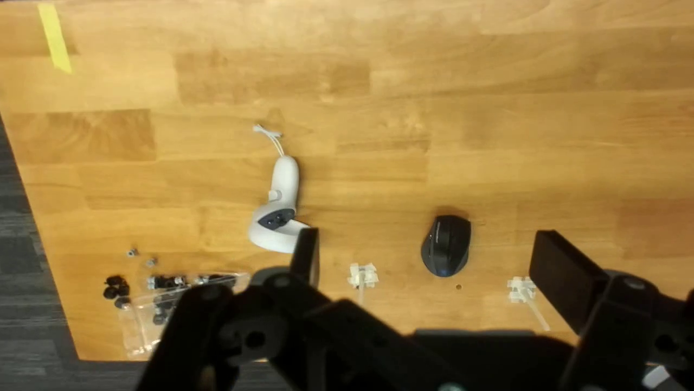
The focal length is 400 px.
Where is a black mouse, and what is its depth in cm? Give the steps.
Location: (447, 242)
Opposite edges: (441, 276), (450, 215)
Span in pixels = √((450 − 441)² + (276 − 215)²) = 62 px
Real span ≈ 9.5 cm
Distance = focal length × real span ÷ span in pixels = 400 × 9.5 ÷ 62 = 61.3 cm
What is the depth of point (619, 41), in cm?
51.1
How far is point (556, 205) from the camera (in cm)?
58.7
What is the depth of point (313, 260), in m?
0.13
